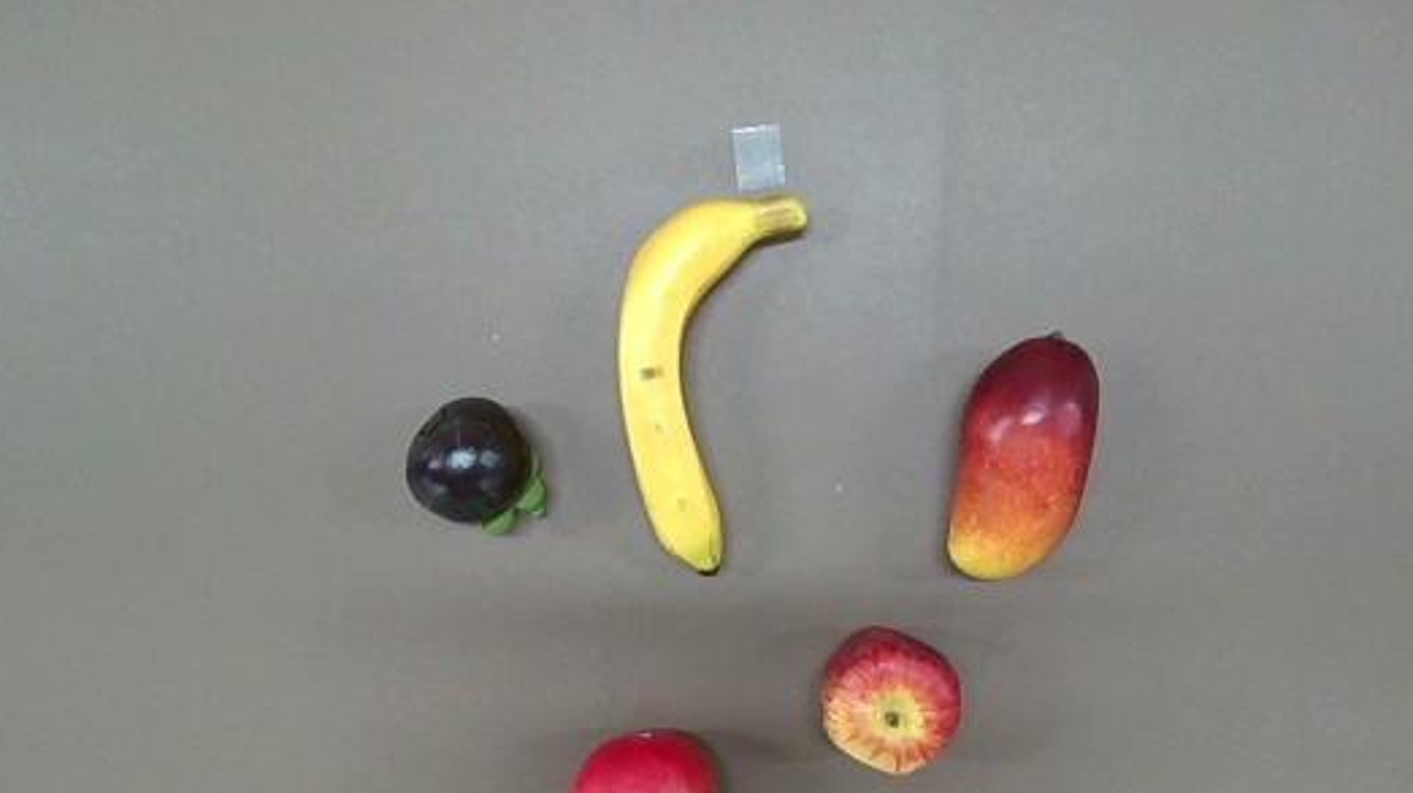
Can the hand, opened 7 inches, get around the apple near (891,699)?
yep
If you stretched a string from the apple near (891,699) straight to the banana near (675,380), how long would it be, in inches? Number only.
7.4
